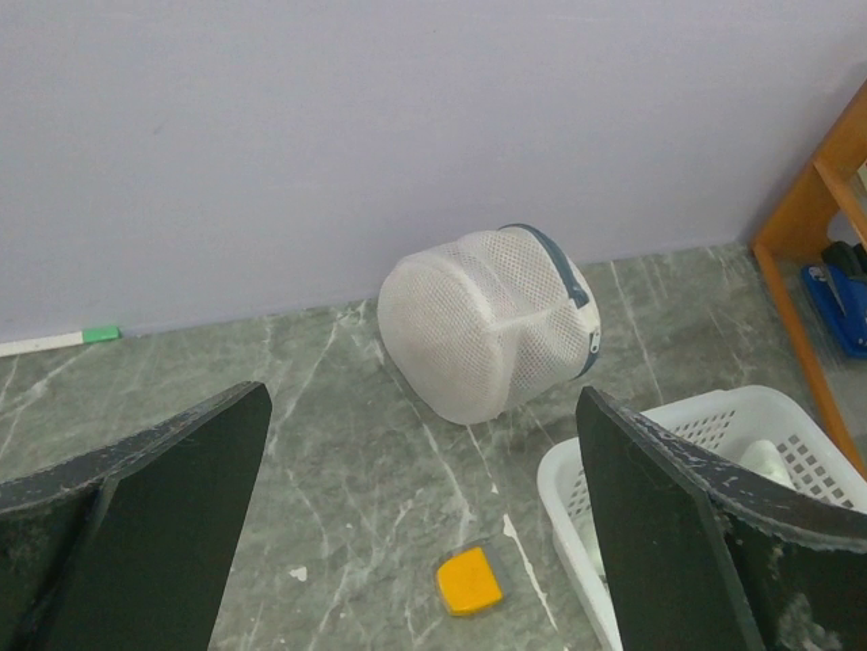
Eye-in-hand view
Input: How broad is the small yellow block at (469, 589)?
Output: About 4.2 centimeters.
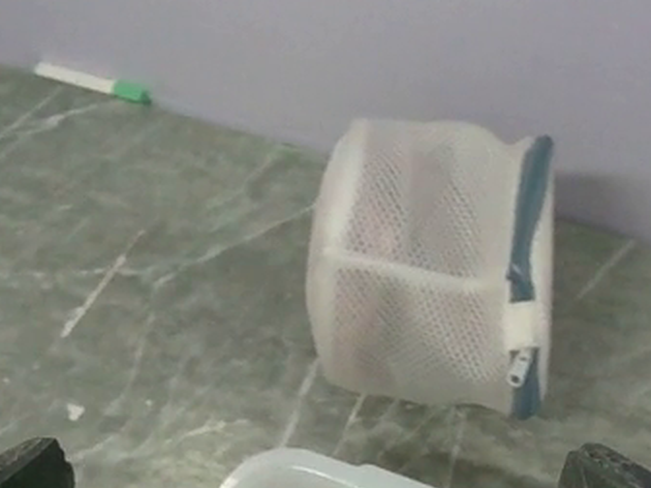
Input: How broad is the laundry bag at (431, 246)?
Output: About 12.4 centimeters.
